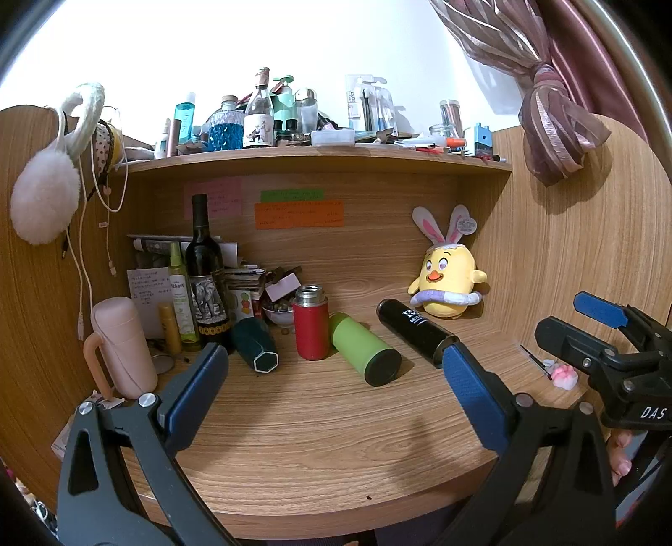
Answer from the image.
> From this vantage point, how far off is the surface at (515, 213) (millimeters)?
Depth: 430 mm.
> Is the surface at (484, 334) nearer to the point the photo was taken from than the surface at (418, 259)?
yes
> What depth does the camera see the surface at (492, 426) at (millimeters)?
62 mm.
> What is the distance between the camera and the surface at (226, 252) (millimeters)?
About 459 mm.
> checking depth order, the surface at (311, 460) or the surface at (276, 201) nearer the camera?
The surface at (311, 460), I think.
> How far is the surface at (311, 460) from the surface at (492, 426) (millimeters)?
Close to 247 mm.
